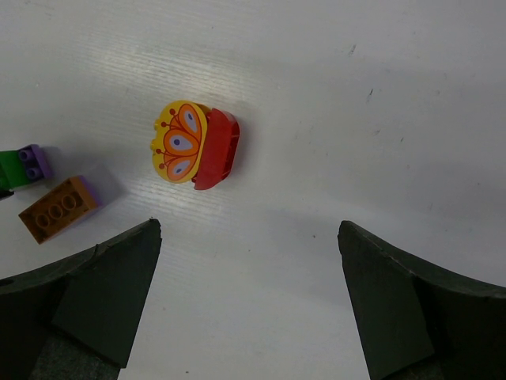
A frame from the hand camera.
The left/right displacement of the green brick at (13, 174) relative to the tool tip is 20.4 cm to the left.
When the yellow-and-red butterfly-print brick at (194, 146) and the purple lego at (30, 154) are compared by distance to the fingertips, the closer is the yellow-and-red butterfly-print brick.
The lateral move that lines the hand up with the orange-brown brick at (71, 199) is 15.6 cm to the left.
